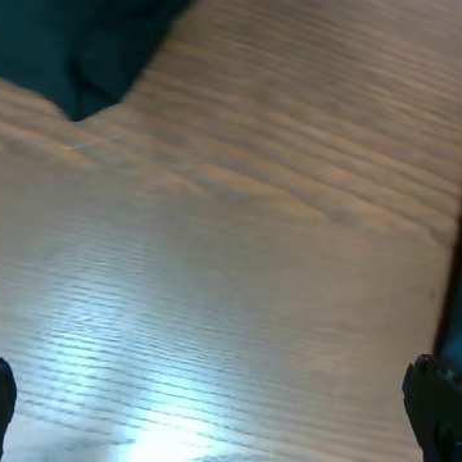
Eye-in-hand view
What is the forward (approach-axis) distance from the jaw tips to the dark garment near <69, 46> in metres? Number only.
0.170
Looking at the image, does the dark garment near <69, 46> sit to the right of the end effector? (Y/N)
N
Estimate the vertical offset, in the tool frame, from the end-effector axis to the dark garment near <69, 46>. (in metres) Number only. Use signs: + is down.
-0.063
